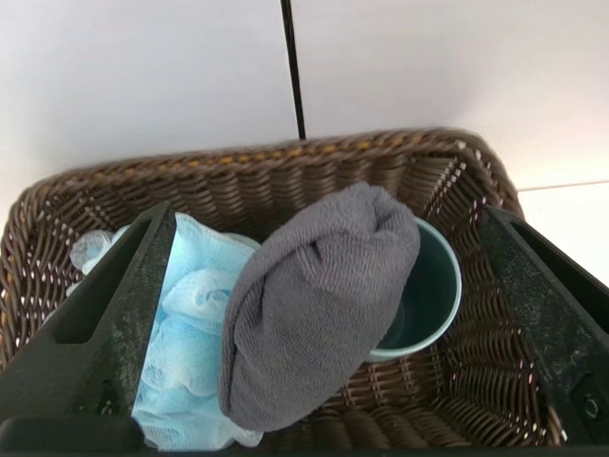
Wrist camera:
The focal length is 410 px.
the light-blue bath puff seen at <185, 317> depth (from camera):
204 mm.
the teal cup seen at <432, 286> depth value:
227 mm.
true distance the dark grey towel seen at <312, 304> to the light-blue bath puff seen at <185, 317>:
87 mm.
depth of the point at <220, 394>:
178 mm.
